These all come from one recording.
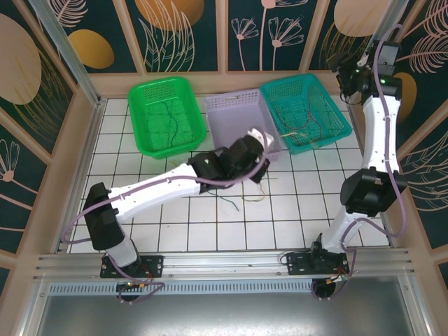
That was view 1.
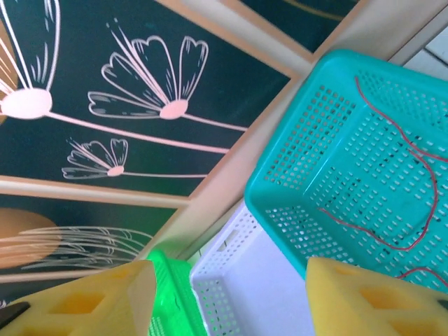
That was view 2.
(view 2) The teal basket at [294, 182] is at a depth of 18.5 inches.
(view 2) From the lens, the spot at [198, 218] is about 26.0 inches away.
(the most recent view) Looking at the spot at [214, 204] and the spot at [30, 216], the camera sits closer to the spot at [30, 216].
